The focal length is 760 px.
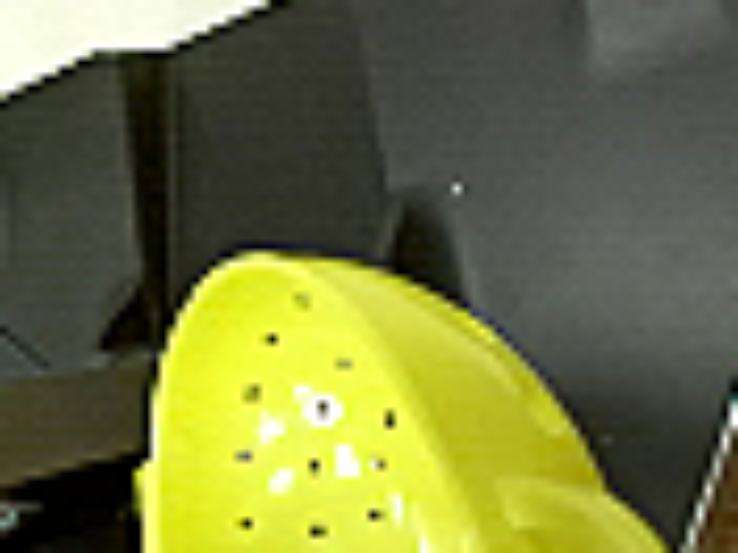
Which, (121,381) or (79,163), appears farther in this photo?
(79,163)

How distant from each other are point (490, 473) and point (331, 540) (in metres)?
0.088

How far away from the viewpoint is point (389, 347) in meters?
0.155

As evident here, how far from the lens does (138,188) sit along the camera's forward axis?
0.572m

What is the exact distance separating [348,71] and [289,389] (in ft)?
1.186

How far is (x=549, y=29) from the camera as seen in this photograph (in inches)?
17.16

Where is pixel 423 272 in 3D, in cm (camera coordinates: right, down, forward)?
(3.3, -0.2, 44.7)

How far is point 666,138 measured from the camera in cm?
39.7

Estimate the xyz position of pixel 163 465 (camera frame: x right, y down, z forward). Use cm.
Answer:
(-5.8, 5.4, 22.3)

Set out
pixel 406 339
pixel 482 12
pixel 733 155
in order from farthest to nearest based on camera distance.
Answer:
pixel 482 12
pixel 733 155
pixel 406 339

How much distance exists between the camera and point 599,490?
0.512 ft

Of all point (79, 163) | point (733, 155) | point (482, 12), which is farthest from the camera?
point (79, 163)

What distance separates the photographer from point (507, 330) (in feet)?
1.377

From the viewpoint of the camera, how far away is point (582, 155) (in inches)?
16.41

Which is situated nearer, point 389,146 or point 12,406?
point 12,406

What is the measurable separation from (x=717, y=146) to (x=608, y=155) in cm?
5.7

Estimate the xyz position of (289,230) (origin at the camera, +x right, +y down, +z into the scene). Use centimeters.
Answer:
(-5.3, -3.1, 53.4)

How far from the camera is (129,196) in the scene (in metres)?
0.567

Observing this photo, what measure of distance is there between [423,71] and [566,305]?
171mm

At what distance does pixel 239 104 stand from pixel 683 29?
323mm

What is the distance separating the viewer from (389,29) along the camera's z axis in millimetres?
482

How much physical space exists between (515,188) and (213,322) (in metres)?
0.259

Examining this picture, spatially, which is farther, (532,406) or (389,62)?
(389,62)
